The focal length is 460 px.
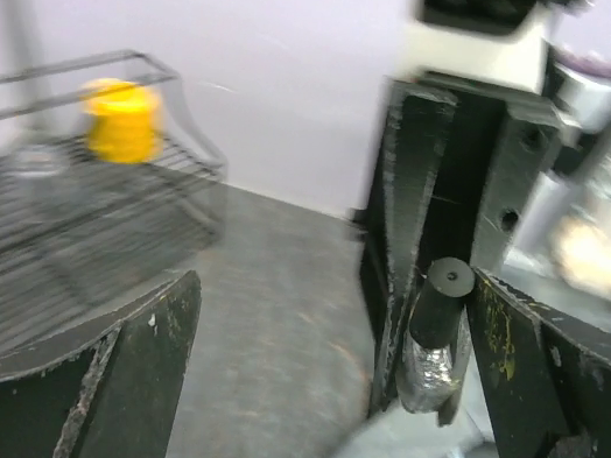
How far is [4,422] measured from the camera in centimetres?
6.7

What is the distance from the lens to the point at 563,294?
32.16 inches

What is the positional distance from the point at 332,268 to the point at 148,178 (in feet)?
1.131

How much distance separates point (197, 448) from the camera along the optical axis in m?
0.532

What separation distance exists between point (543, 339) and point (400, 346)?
0.084 meters

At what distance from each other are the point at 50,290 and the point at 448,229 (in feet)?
1.985

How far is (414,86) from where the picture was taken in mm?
177

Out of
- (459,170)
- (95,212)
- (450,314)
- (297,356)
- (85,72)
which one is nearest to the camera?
(450,314)

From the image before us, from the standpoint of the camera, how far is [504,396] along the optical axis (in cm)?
11.9

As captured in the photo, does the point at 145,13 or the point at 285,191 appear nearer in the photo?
the point at 145,13

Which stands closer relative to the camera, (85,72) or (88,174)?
(88,174)

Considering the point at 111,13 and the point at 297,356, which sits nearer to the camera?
the point at 297,356

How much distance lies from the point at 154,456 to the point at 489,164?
0.161 meters

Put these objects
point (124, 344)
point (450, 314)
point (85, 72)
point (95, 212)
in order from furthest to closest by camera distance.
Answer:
1. point (85, 72)
2. point (95, 212)
3. point (450, 314)
4. point (124, 344)

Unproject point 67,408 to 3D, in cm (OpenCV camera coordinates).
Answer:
(-4.1, 3.1, 8.2)

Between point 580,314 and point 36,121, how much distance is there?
1.095 metres

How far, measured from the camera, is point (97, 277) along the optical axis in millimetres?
675

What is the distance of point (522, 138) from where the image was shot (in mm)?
167

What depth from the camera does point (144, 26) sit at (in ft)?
2.538

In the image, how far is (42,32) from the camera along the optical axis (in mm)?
824

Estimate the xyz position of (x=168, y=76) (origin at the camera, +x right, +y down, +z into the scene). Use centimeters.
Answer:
(-24.1, -27.0, 82.1)

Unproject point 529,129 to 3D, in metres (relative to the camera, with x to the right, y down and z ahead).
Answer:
(0.085, -0.037, 0.166)

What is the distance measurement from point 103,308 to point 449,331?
59.0cm
